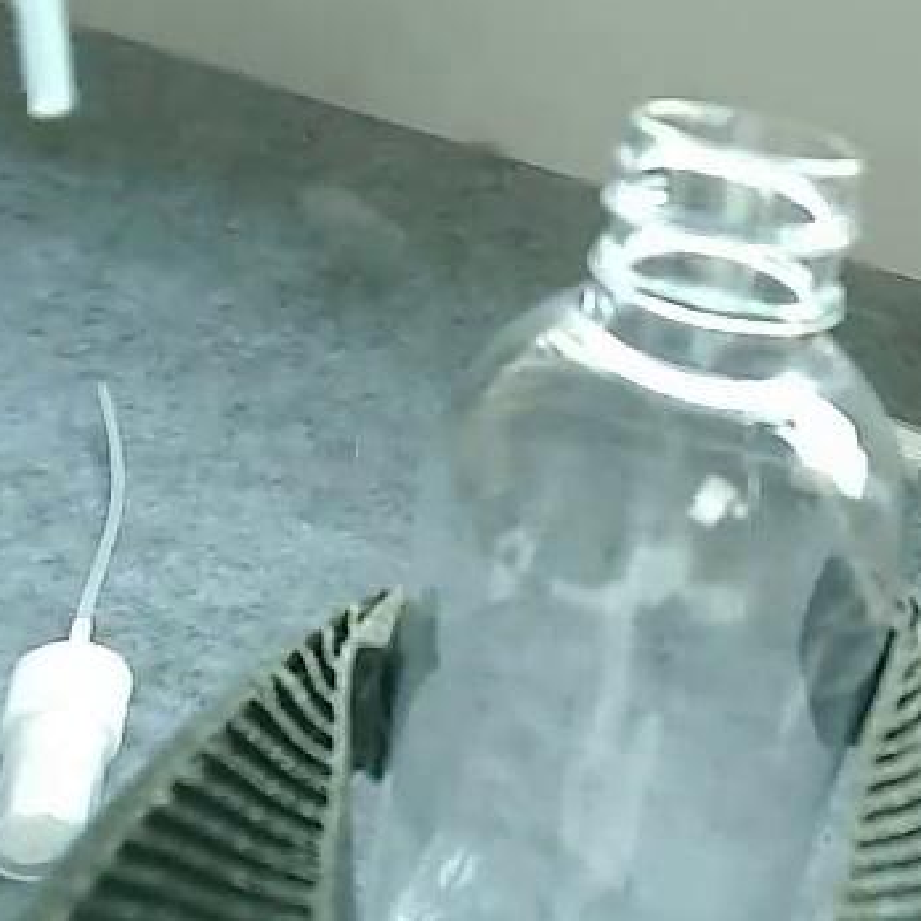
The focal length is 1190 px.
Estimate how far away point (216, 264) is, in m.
0.41
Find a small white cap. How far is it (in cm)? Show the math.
Location: (67, 696)
Opposite edges: (0, 750), (104, 771)
Size in pixels = sqrt((104 - 0)^2 + (771 - 750)^2) = 106 px
Real size: about 1.9 cm
Depth = focal length * real size / size in pixels = 1190 * 1.9 / 106 = 21.3 cm
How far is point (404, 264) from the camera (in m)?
0.42
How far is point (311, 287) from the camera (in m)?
0.41
